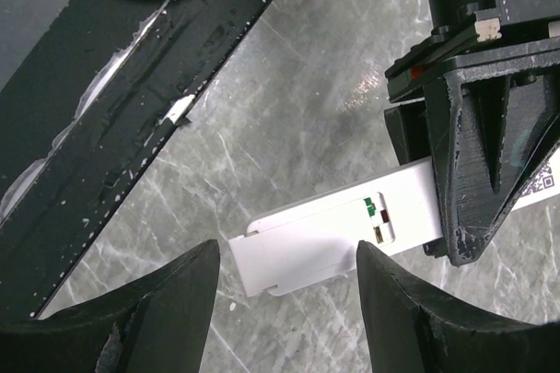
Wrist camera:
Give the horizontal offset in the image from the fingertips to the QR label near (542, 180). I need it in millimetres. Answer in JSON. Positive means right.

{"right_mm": 117}

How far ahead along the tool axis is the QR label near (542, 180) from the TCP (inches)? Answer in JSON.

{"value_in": 1.4}

